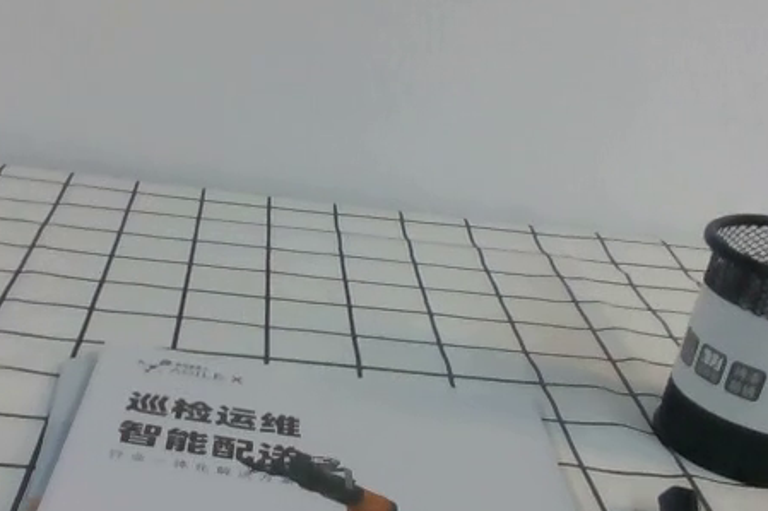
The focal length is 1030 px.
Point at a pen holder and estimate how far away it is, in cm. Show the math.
Position in the image: (741, 412)
Edges: (739, 216), (739, 479)
Apparent size = 479 − 216 = 263 px
Real size ≈ 12.4 cm
Distance from the camera = focal length × real size ÷ apparent size = 1030 × 12.4 ÷ 263 = 48.6 cm
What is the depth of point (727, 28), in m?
0.69
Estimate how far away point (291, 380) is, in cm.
50.4
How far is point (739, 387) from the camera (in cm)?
45.6
